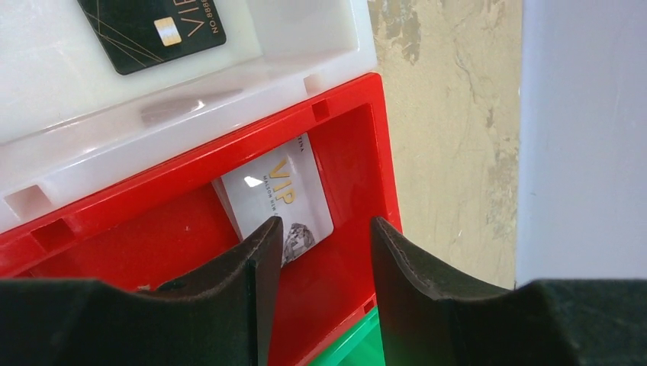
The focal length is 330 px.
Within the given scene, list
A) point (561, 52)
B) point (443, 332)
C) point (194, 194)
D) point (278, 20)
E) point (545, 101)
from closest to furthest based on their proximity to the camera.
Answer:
1. point (443, 332)
2. point (278, 20)
3. point (194, 194)
4. point (561, 52)
5. point (545, 101)

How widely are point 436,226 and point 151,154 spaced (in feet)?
1.031

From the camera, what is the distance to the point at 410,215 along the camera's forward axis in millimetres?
321

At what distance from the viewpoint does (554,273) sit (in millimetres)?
538

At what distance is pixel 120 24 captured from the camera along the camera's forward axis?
0.461 feet

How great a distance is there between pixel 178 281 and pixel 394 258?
5.7cm

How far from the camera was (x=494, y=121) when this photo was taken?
37.5 cm

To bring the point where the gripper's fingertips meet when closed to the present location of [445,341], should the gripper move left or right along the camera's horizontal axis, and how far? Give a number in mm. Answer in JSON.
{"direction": "right", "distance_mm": 21}

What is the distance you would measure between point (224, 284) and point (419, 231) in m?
0.288

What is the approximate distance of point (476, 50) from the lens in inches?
12.55

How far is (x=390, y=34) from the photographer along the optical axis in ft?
0.801

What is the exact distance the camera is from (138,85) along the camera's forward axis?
0.498ft

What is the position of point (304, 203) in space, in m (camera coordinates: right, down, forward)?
(-0.015, 0.009, 0.203)

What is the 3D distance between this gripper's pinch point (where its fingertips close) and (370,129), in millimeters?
47

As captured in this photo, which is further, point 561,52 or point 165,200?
point 561,52

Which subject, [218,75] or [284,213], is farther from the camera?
[284,213]

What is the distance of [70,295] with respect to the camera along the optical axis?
33 mm

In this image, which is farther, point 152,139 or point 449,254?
point 449,254

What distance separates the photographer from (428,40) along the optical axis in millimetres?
272

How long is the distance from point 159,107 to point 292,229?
104 millimetres

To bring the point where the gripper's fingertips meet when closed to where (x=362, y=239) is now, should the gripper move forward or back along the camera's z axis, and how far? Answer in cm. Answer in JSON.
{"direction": "forward", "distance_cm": 5.3}

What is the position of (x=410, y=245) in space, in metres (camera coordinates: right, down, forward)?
(0.026, 0.018, 0.105)

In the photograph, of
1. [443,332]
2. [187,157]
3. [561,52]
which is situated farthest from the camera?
[561,52]

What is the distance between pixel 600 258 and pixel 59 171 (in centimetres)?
60.1

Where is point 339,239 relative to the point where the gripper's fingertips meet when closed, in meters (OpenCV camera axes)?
(0.008, 0.019, 0.071)

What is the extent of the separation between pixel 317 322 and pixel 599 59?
406 millimetres

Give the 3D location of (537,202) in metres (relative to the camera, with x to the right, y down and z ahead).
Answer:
(0.312, 0.021, 0.494)
